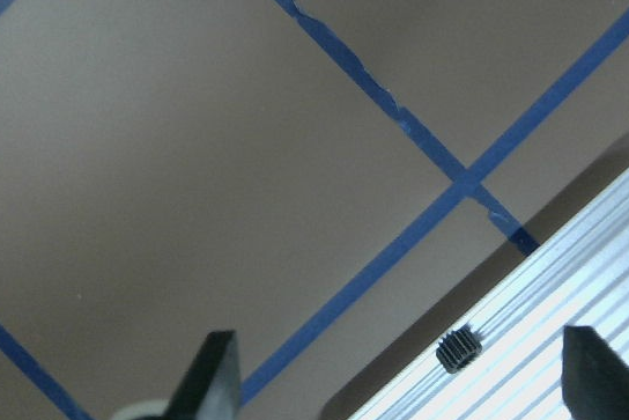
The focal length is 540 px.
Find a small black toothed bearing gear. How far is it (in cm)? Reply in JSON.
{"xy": [459, 347], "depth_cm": 26.5}
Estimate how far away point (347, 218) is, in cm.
28.2
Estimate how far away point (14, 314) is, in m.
0.292
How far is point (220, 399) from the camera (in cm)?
12.7
